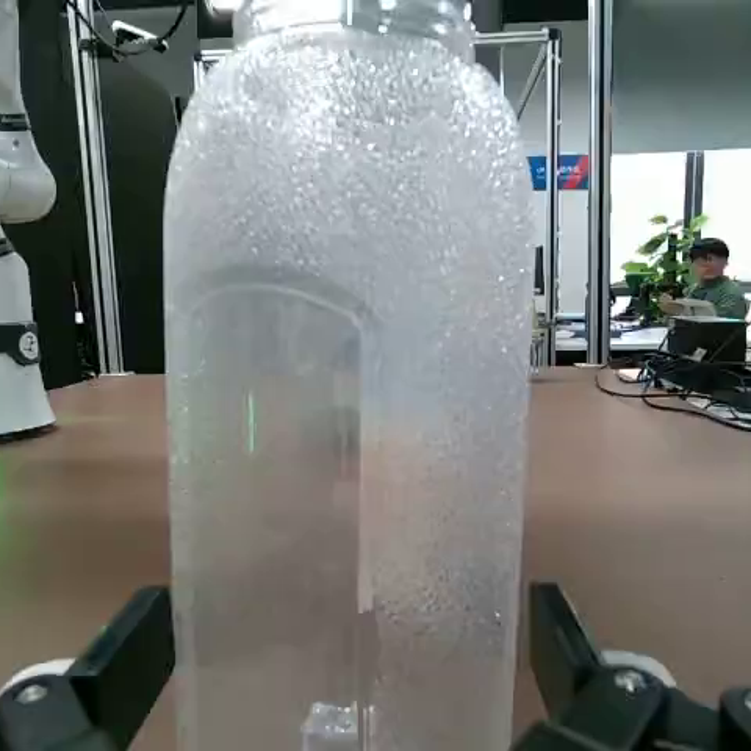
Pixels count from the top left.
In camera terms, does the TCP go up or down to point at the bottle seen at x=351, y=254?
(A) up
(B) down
A
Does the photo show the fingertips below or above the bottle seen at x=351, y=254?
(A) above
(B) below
B
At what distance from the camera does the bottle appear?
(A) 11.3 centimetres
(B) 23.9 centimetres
A
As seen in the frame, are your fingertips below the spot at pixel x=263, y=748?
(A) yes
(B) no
B
